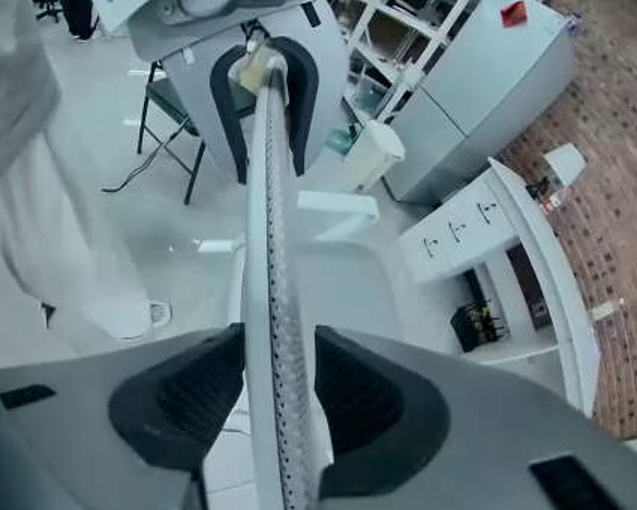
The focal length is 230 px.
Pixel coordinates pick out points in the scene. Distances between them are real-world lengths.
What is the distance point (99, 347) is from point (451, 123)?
1976 mm

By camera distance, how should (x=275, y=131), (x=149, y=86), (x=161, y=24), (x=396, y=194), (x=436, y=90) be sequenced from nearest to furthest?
1. (x=161, y=24)
2. (x=275, y=131)
3. (x=149, y=86)
4. (x=436, y=90)
5. (x=396, y=194)

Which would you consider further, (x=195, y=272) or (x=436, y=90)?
(x=436, y=90)

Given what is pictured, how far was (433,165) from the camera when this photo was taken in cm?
129.9

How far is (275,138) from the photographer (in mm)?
111

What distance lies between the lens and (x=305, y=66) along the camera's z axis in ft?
0.30

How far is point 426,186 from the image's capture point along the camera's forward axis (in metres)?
1.52

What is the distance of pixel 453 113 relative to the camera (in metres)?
1.10

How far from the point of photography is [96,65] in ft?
2.80

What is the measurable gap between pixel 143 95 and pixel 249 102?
38.57 inches

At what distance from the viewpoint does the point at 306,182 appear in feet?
4.24

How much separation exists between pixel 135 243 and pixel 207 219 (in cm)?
33.0

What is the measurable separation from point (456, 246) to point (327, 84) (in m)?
1.27

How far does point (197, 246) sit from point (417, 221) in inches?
60.34

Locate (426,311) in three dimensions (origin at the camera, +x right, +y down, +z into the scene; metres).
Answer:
(0.656, 0.350, 1.356)

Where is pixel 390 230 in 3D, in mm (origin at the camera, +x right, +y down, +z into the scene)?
(484, -157, 1505)

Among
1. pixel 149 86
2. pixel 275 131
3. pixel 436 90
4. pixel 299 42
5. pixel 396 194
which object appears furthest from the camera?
pixel 396 194

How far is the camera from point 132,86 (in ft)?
3.14

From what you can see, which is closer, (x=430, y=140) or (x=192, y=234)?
(x=192, y=234)

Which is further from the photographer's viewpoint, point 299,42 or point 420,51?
point 420,51

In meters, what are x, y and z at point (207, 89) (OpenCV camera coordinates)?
(-0.053, -0.082, 0.084)

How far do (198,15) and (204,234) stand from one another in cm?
95.1

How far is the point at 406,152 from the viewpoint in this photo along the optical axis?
4.739ft
